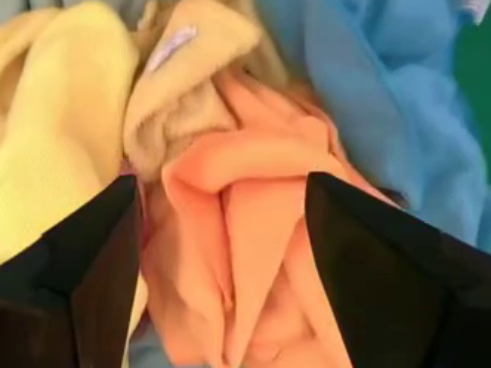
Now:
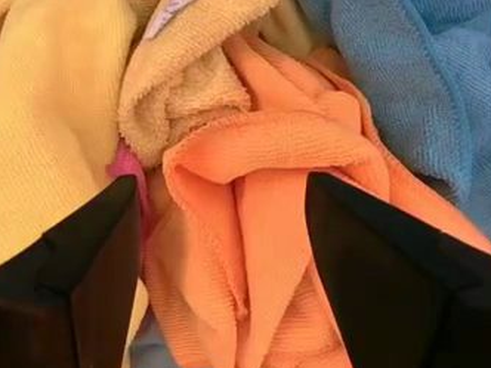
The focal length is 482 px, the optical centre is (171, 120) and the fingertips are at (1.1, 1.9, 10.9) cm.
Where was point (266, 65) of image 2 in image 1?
[249, 95]
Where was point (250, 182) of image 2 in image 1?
[236, 191]
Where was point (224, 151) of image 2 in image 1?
[213, 165]
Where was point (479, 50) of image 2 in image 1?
[431, 85]
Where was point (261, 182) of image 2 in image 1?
[244, 191]
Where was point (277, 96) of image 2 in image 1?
[258, 121]
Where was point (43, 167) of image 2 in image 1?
[61, 179]
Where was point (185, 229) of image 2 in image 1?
[180, 234]
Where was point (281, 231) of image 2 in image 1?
[261, 233]
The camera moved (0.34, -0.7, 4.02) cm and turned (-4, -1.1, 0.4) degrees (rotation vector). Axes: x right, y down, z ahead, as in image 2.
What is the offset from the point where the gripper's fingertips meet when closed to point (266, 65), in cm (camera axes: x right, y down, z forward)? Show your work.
In image 1: (249, 95)
Lens distortion: small
Without the rotation = (249, 95) rotated by (4, 1.1, -0.4) degrees = (259, 60)
Disparity in x = 259 - 266 = -7 px, too small to triangulate
Depth by eye ≈ 22.9 cm
Right of the camera = (x - centre x) · depth / focal length = (266 - 171) · 22.9 / 482 = 4.5 cm
Down from the camera = (y - centre y) · depth / focal length = (65 - 120) · 22.9 / 482 = -2.6 cm
Offset = (right, down, depth) - fingertips = (4.5, -2.6, 22.9) - (1.1, 1.9, 10.9) = (3.4, -4.5, 12.0) cm
Is that point where the fingertips would close? no
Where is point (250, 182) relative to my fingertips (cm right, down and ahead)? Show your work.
In image 1: (236, 191)
Lens distortion: small
Without the rotation = (236, 191) rotated by (4, 1.1, -0.4) degrees = (245, 157)
Disparity in y = 157 - 182 = -25 px
Pixels from centre = 157 - 120 = 37 px
Depth = (focal length · move down - pixels from centre · move ahead) / disparity = (482 · (-0.7) - 37 · 4.02) / (-25) = (-337.4 - 148.74) / (-25) = -486.14 / (-25) = 19.4 cm
Right of the camera = (x - centre x) · depth / focal length = (250 - 171) · 19.4 / 482 = 3.2 cm
Down from the camera = (y - centre y) · depth / focal length = (182 - 120) · 19.4 / 482 = 2.5 cm
Offset = (right, down, depth) - fingertips = (3.2, 2.5, 19.4) - (1.1, 1.9, 10.9) = (2.1, 0.6, 8.5) cm
Is that point where the fingertips would close? no
